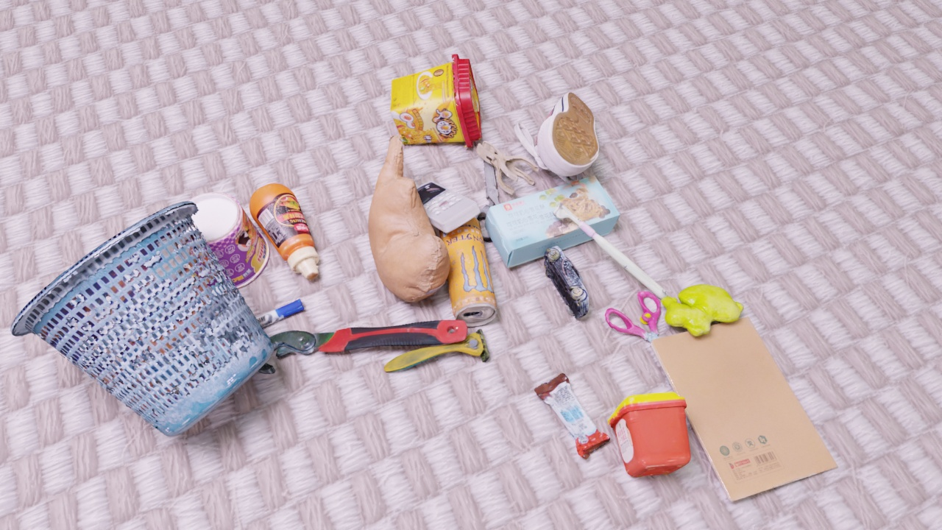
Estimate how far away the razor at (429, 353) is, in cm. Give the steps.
Opposite edges: (385, 371), (485, 340)
Actual span parallel to the image plane ≈ 13.2 cm
Apparent span = √((485 − 385)² + (371 − 340)²) = 105 px
Focal length ≈ 680 px
Depth = focal length × actual span ÷ apparent span = 680 × 13.2 ÷ 105 = 85.5 cm
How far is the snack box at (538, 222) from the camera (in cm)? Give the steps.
Opposite edges: (491, 240), (611, 200)
Actual span parallel to the image plane ≈ 17.5 cm
Apparent span = √((611 − 491)² + (240 − 200)²) = 126 px
Depth = focal length × actual span ÷ apparent span = 680 × 17.5 ÷ 126 = 94.4 cm
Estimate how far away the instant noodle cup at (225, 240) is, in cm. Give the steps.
Opposite edges: (201, 194), (257, 277)
Actual span parallel to the image plane ≈ 13.4 cm
Apparent span = √((257 − 201)² + (277 − 194)²) = 100 px
Depth = focal length × actual span ÷ apparent span = 680 × 13.4 ÷ 100 = 91.1 cm
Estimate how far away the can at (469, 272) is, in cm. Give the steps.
Opposite edges: (459, 227), (478, 325)
Actual span parallel to the image plane ≈ 13.4 cm
Apparent span = √((478 − 459)² + (325 − 227)²) = 100 px
Depth = focal length × actual span ÷ apparent span = 680 × 13.4 ÷ 100 = 91.1 cm
